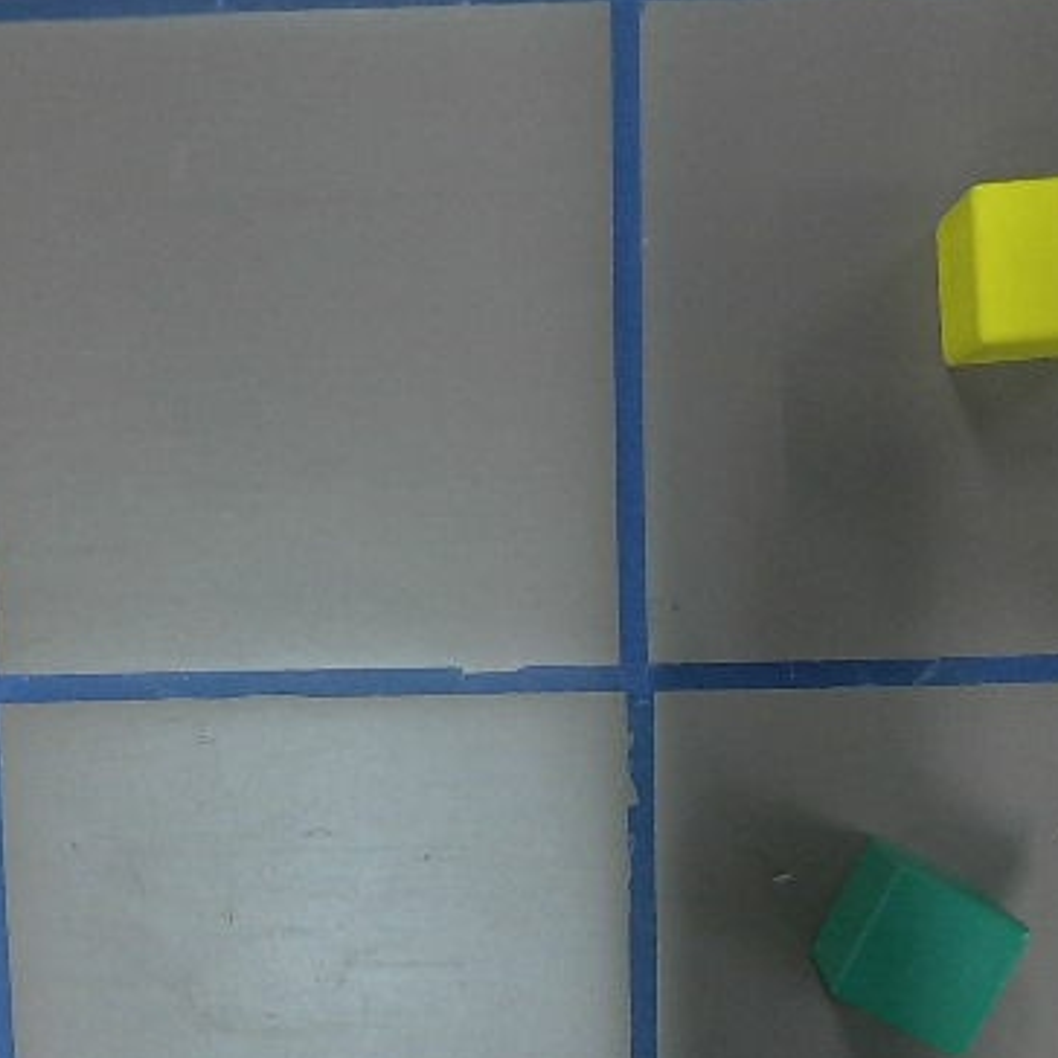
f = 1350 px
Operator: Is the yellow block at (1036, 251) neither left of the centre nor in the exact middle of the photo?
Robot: Yes.
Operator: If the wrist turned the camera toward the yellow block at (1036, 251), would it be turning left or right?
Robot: Right.
